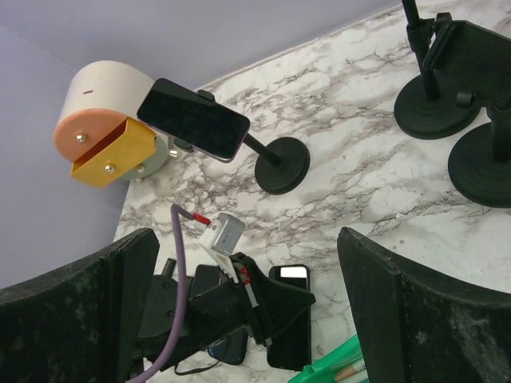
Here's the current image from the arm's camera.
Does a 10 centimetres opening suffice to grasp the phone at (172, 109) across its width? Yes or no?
yes
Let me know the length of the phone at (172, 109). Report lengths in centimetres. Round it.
14 centimetres
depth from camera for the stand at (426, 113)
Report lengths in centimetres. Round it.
44 centimetres
